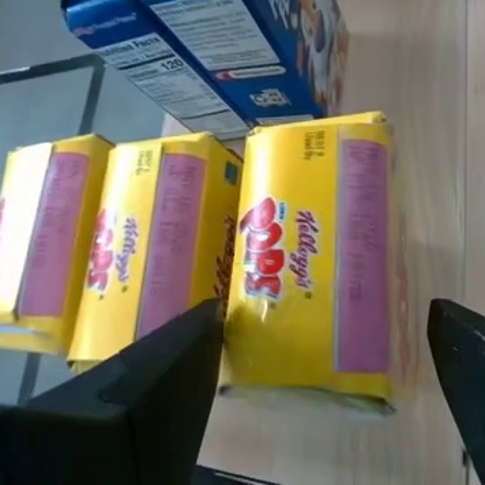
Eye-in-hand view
> would 6 cm of forward travel leave the gripper short of the yellow cereal box located at (53, 172)
No.
> Where's the blue cereal box located at (266, 40) relative to the claw, left or right?
Left.
> How far in front of the tool tip does the blue cereal box located at (266, 40) sit along the gripper's pointing direction, ignoring sideways offset? A rough figure will do.
10 cm.
